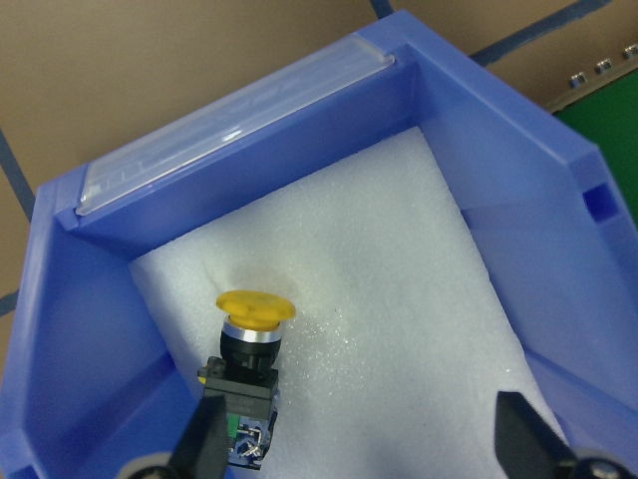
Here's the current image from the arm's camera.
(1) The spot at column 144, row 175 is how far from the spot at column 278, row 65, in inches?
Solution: Looks like 4.4 inches.
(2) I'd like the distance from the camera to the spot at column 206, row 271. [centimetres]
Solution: Estimated at 23.8 centimetres.
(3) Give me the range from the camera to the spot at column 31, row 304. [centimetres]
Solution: Looks like 17.0 centimetres.
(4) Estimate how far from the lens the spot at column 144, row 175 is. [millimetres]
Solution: Around 200 millimetres.
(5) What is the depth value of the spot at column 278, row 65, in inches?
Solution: I'd estimate 10.5 inches.
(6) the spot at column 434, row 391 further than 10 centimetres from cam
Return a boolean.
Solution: true
